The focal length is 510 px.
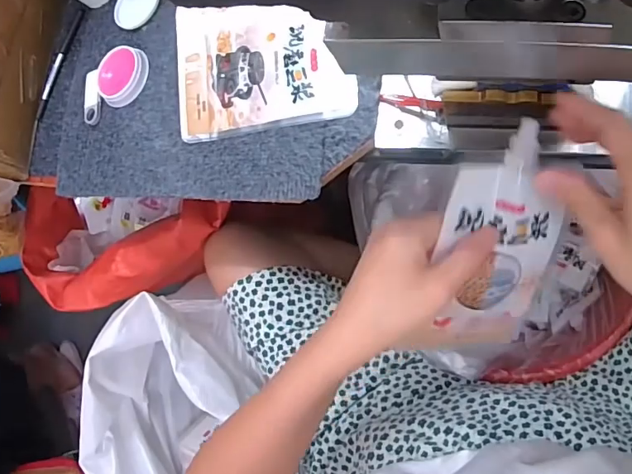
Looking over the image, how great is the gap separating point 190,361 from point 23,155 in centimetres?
29.0

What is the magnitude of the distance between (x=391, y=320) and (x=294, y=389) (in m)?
0.076

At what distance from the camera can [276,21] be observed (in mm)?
421

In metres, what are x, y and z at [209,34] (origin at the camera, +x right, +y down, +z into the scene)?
(-0.105, -0.177, 0.435)

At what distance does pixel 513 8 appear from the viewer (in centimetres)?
19.0

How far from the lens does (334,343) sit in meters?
0.304

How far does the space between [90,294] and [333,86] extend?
0.483 m

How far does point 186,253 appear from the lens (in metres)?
0.647

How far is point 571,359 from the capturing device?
0.515 meters

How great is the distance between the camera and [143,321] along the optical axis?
57.3cm

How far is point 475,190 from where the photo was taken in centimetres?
30.2

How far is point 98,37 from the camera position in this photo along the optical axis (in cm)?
49.6

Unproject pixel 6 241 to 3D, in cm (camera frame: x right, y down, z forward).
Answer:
(-41.4, 2.5, 58.2)

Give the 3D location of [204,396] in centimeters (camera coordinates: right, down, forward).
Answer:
(-13.0, 17.6, 53.9)

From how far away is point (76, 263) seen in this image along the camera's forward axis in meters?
0.715
